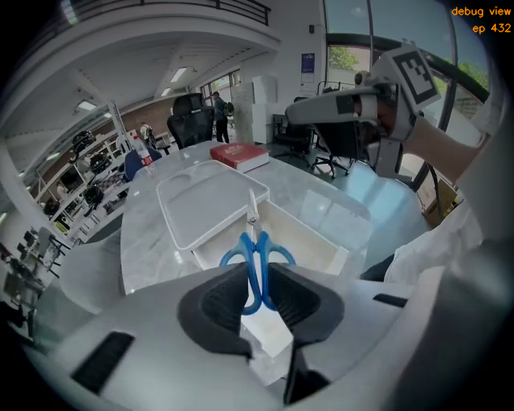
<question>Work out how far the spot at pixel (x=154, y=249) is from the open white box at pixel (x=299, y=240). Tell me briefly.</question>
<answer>Best guess: 0.340m.</answer>
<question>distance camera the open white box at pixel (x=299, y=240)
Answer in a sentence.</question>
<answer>It's 0.222m away.</answer>
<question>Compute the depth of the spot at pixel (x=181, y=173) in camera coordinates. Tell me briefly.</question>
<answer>0.317m from the camera.</answer>
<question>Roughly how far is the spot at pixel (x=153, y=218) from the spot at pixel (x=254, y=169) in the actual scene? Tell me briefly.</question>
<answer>0.404m</answer>
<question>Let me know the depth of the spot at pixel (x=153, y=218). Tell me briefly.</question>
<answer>0.311m from the camera.</answer>
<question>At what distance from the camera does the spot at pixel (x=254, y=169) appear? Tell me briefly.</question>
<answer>About 0.485m from the camera.</answer>
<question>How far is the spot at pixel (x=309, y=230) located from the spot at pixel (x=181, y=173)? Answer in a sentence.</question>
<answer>The distance is about 0.358m.</answer>
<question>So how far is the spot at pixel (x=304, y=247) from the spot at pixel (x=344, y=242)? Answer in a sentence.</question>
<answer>They're about 0.110m apart.</answer>
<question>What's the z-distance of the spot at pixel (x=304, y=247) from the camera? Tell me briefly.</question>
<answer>Approximately 0.217m.</answer>
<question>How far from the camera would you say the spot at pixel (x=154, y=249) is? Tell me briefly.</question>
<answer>Approximately 0.239m.</answer>
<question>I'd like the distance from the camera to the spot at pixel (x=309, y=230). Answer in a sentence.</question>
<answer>The spot at pixel (x=309, y=230) sits about 0.195m away.</answer>
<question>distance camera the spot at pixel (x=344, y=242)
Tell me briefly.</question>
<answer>Looks like 0.233m.</answer>
